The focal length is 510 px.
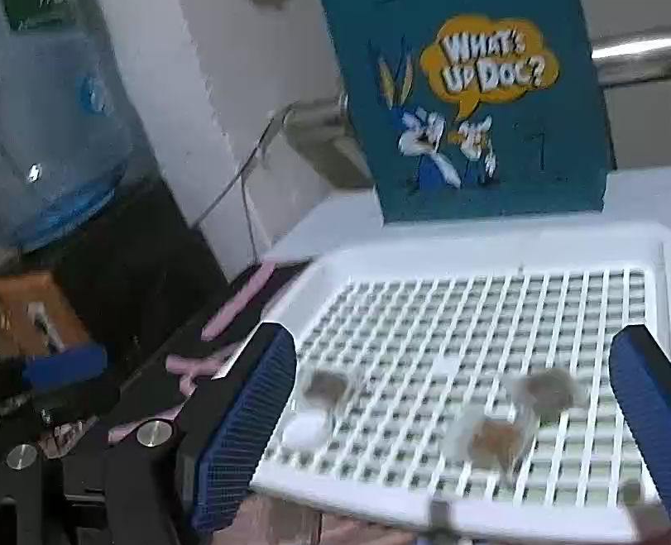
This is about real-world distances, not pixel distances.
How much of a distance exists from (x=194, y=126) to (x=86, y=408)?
0.514 metres

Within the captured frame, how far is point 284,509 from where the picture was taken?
0.914 ft

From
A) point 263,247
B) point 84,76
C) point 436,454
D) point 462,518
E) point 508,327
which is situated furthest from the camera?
point 263,247

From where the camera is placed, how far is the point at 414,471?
0.274 metres

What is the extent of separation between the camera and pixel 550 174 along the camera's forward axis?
47.8cm

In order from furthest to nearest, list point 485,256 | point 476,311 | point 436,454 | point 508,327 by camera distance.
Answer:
point 485,256 → point 476,311 → point 508,327 → point 436,454

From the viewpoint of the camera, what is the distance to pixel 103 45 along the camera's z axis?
2.138 ft

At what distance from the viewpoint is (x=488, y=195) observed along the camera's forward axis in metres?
0.527

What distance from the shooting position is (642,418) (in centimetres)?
8.9

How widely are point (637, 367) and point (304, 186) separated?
2.297ft

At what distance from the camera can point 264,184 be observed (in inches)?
27.42

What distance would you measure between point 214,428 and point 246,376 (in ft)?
0.052

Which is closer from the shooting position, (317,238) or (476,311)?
(476,311)

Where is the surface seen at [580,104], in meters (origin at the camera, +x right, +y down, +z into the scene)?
(0.230, -0.158, 0.423)

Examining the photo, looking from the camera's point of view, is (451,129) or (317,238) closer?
(451,129)

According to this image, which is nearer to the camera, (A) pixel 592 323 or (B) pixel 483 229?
(A) pixel 592 323

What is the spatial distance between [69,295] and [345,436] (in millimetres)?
388

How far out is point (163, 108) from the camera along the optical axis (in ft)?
2.183

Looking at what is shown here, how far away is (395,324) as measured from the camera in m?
0.405

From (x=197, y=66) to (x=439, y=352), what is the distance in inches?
18.44

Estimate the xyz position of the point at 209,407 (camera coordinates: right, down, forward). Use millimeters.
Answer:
(-25, 26, 94)

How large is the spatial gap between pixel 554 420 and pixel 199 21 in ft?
1.962

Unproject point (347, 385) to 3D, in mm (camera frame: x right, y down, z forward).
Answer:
(7, 78, 345)
